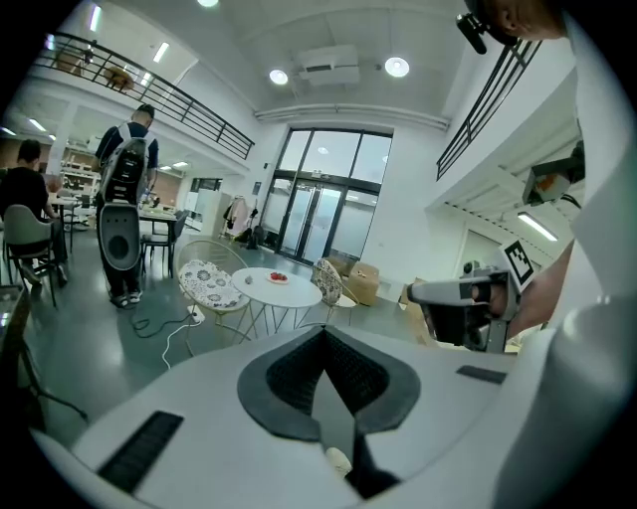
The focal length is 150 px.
Determine whether the spot at pixel (426,260) or the strawberries at (277,276) is closer to the camera.
strawberries at (277,276)
Say the depth of the spot at pixel (324,204). I need it in feet. Number only.
13.8
Now determine: the spot at pixel (392,315) or the spot at pixel (374,222), which is farther from the camera?
spot at pixel (374,222)
